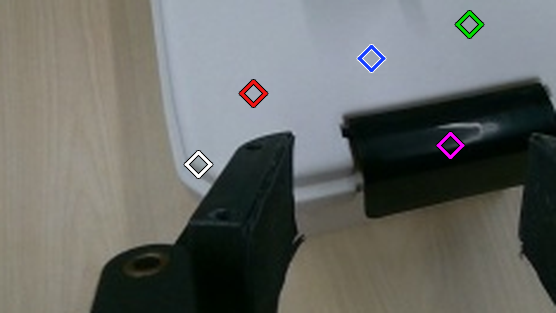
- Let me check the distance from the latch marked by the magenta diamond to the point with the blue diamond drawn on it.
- 4 cm
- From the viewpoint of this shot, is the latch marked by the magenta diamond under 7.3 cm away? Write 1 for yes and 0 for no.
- 0
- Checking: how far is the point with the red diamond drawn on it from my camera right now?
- 17 cm
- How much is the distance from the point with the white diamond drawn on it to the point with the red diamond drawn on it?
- 3 cm
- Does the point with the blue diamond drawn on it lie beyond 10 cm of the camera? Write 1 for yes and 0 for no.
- 1
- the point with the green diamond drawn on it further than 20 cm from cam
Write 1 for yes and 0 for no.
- 0
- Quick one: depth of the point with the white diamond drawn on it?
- 16 cm
